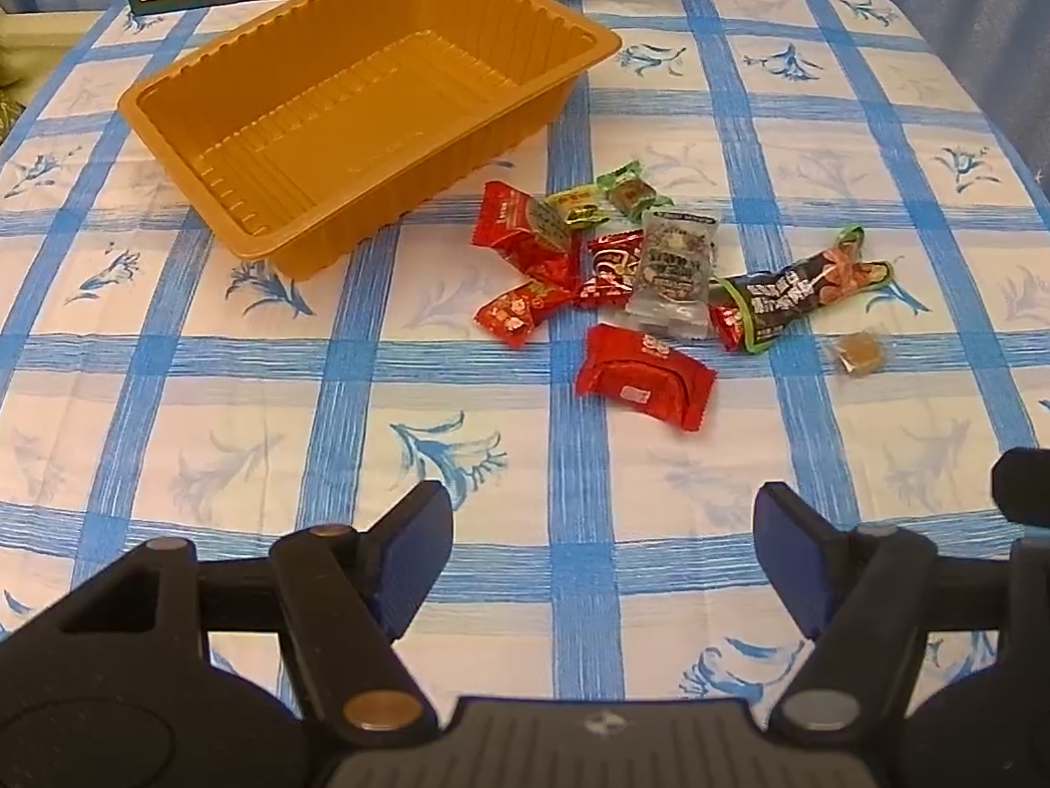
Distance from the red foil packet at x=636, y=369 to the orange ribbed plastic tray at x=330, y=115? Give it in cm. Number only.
30.2
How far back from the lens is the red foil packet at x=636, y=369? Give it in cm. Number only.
35.2
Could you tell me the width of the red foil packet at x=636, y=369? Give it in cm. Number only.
3.5
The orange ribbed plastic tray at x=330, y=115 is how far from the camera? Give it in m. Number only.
0.493
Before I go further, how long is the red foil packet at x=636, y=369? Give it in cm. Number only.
6.4
